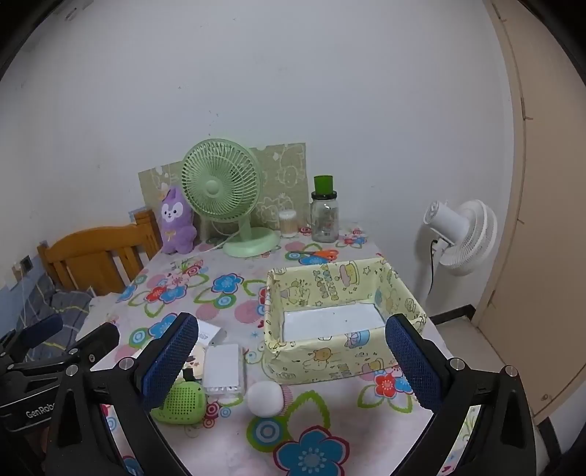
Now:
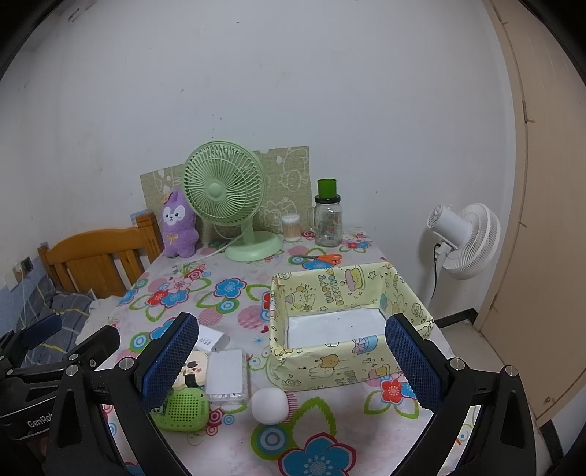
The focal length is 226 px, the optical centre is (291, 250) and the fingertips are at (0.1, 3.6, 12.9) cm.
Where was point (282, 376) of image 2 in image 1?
[277, 369]
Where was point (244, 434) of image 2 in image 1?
[240, 426]
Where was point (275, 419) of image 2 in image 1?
[270, 412]
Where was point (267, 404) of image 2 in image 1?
[263, 397]
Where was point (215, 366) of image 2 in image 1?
[212, 360]
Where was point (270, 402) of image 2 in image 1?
[265, 395]
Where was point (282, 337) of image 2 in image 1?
[277, 331]
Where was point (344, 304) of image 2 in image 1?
[339, 299]
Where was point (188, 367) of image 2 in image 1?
[186, 361]
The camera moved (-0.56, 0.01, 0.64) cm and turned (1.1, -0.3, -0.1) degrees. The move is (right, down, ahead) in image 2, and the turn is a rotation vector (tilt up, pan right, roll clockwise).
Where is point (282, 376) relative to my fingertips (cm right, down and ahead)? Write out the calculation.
Same point in image 1: (277, 369)
Lens distortion: too large to triangulate
Depth by eye ~ 23.2 cm
Right of the camera ~ -1.0 cm
Down from the camera ~ 14.6 cm
From the fingertips = (right, down, depth) - fingertips = (-1.0, 14.6, 23.2) - (0.1, 3.6, 12.9) = (-1.1, 11.0, 10.3) cm
Would the fingertips close on that exact spot? no
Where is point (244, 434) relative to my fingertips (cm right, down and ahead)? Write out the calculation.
Same point in image 1: (240, 426)
Lens distortion: too large to triangulate
Depth by eye ~ 20.4 cm
Right of the camera ~ -5.7 cm
Down from the camera ~ 22.5 cm
From the fingertips = (right, down, depth) - fingertips = (-5.7, 22.5, 20.4) - (0.1, 3.6, 12.9) = (-5.8, 18.9, 7.5) cm
Would the fingertips close on that exact spot? no
